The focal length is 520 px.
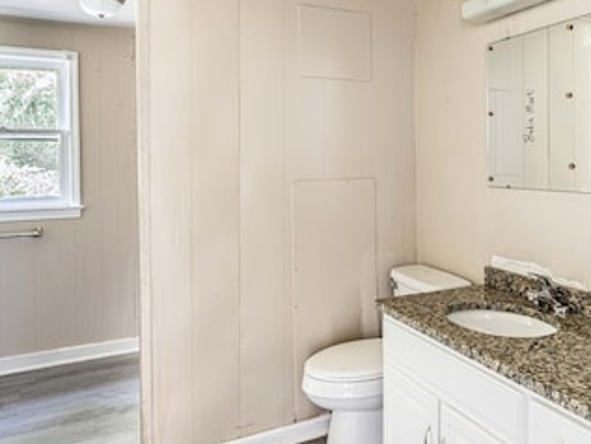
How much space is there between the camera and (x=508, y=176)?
2096mm

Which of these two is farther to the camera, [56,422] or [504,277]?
[56,422]

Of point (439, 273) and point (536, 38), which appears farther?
point (439, 273)

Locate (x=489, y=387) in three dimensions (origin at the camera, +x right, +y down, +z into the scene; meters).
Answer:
(0.57, 0.47, 1.47)

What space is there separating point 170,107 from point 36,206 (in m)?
1.84

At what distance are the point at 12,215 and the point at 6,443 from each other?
141 centimetres

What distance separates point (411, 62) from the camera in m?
2.67

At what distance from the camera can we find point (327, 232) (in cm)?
264

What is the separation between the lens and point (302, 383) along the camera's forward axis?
2.50m

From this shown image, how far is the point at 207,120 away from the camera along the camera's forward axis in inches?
94.1

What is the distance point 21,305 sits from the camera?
3791 millimetres

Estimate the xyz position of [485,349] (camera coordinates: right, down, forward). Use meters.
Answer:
(0.56, 0.37, 1.48)

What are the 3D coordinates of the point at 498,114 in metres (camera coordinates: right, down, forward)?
(0.90, -0.47, 2.13)

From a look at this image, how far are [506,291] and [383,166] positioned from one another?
931 millimetres

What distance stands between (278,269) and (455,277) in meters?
0.86

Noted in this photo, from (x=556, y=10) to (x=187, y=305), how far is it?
1.98 meters

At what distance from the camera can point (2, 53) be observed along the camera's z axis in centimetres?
353

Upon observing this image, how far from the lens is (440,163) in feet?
8.37

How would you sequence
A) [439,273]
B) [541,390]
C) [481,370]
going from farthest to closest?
[439,273] → [481,370] → [541,390]

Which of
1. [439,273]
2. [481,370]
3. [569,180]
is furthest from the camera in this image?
[439,273]

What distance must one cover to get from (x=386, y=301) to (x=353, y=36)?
1367 millimetres

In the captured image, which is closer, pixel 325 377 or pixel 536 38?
pixel 536 38

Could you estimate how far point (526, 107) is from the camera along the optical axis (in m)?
1.97
